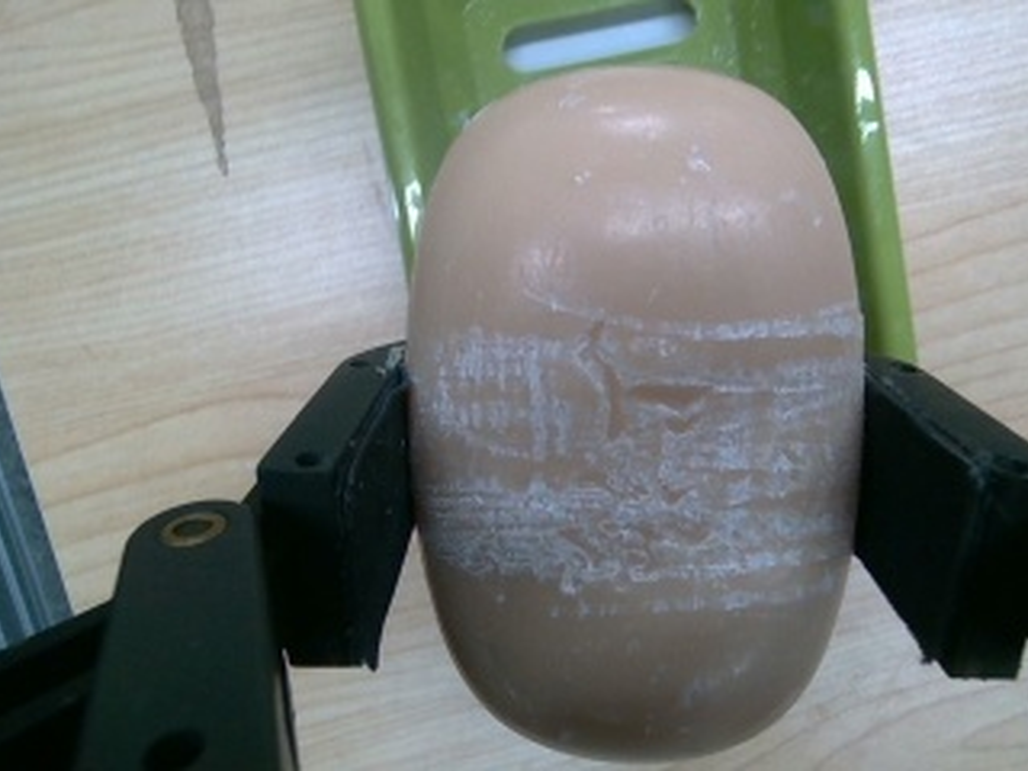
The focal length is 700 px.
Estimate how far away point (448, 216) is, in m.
0.078
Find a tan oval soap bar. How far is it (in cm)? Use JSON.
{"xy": [634, 351], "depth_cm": 7.1}
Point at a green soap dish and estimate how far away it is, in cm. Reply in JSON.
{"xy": [444, 46], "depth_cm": 15.1}
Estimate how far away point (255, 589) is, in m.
0.061
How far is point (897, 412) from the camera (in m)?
0.081
